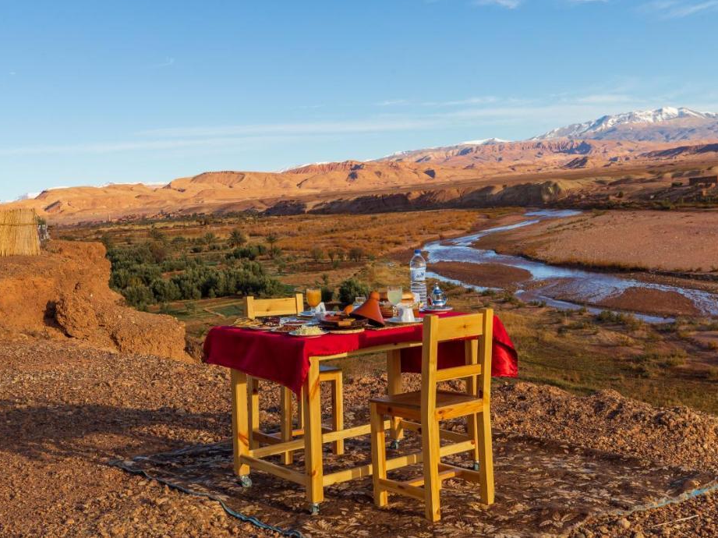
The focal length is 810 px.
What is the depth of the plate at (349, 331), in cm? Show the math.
Edge pixels: (329, 332), (365, 329)
Actual span ≈ 23.2 cm
Span in pixels = √((365 - 329)² + (332 - 329)²) = 36 px
Depth = focal length · actual span / span in pixels = 810 · 23.2 / 36 = 522.0 cm
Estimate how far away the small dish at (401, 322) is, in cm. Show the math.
Edge pixels: (386, 320), (421, 322)
Actual span ≈ 24.4 cm
Span in pixels = √((421 - 386)² + (322 - 320)²) = 35 px
Depth = focal length · actual span / span in pixels = 810 · 24.4 / 35 = 564.7 cm
